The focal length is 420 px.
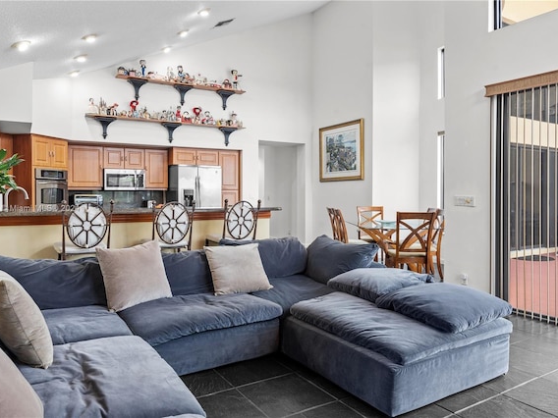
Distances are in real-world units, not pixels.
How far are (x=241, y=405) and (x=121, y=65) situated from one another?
604 cm

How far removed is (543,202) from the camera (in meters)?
3.82

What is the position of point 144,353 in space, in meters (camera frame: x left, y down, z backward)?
(0.65, 0.70, -2.02)

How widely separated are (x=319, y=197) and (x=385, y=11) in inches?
135

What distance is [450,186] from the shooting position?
4596 millimetres

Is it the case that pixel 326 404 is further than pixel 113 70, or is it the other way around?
pixel 113 70

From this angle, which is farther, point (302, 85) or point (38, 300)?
point (302, 85)

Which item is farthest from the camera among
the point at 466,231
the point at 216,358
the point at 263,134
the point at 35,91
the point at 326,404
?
the point at 263,134

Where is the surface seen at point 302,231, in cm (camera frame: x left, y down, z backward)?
(-46, 44, -848)

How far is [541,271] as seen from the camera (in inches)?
152

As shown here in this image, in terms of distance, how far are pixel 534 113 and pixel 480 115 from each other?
0.51 m

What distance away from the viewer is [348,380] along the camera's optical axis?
7.88ft

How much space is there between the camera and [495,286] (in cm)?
423

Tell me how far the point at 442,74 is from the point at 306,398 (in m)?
6.16

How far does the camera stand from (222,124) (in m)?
7.53

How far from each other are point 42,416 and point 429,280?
8.83ft

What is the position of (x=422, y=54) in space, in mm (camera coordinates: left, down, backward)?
(-2443, -2630, -7242)

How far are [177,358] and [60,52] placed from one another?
4.04 m

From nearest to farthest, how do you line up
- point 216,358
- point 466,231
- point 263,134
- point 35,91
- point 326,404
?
point 326,404 < point 216,358 < point 466,231 < point 35,91 < point 263,134

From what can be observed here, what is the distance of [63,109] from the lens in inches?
246

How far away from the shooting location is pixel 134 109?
22.4 ft

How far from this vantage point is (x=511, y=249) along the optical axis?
4.08m

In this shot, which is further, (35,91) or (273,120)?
(273,120)
